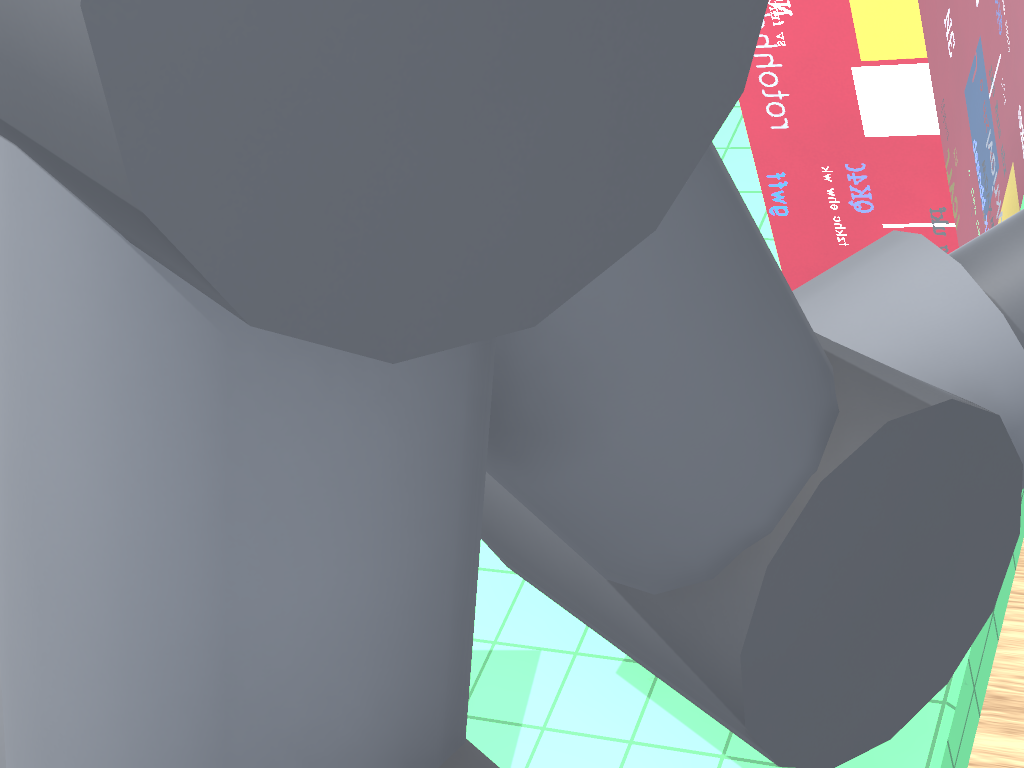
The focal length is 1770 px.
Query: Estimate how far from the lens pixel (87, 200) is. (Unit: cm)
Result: roughly 20.8 cm
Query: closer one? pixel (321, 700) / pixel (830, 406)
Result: pixel (321, 700)
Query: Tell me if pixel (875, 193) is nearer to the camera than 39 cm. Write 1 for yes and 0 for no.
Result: 0
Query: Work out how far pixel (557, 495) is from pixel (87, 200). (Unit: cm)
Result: roughly 14.8 cm
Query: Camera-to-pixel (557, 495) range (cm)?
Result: roughly 33.7 cm
